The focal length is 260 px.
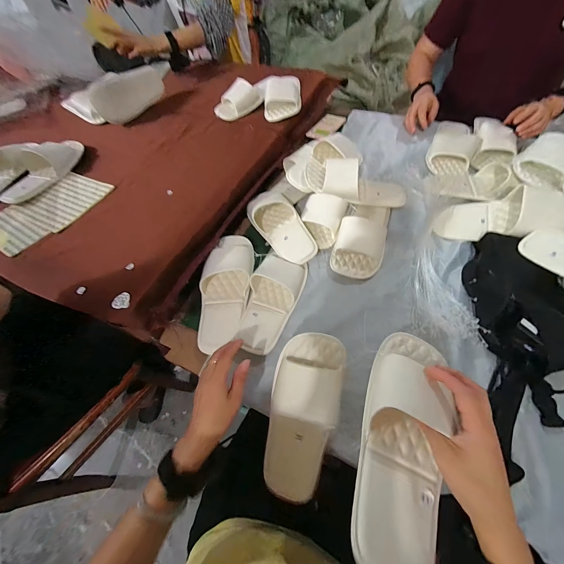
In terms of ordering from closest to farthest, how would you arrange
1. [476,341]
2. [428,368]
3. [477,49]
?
[428,368]
[476,341]
[477,49]

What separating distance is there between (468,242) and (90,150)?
0.936 metres

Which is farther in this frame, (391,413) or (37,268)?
(37,268)

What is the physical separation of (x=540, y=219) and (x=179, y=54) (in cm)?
115.1

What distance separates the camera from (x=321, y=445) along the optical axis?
1.295ft

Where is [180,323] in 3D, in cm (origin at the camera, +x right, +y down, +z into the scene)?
(-20.2, 8.2, 52.4)

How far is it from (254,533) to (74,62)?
149.8 cm

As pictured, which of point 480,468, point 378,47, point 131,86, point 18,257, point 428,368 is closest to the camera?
point 480,468

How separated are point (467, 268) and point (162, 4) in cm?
157.9

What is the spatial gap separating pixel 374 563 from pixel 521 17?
4.051 feet

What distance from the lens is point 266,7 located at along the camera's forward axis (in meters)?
1.838

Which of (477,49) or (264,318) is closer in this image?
(264,318)

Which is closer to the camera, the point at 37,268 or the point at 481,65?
the point at 37,268

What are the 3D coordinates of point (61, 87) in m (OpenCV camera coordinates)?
(-0.773, -0.680, 0.921)

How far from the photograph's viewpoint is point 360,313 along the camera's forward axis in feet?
1.654

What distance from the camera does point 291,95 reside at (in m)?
0.704

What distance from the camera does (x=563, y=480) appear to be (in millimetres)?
353

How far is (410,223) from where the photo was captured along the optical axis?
61.4 centimetres

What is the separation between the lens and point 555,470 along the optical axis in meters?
0.360

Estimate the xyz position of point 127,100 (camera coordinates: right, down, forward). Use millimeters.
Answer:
(-432, -507, 736)

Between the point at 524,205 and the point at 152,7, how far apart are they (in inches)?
61.06

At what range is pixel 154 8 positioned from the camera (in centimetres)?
112.1

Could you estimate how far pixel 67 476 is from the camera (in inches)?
30.21
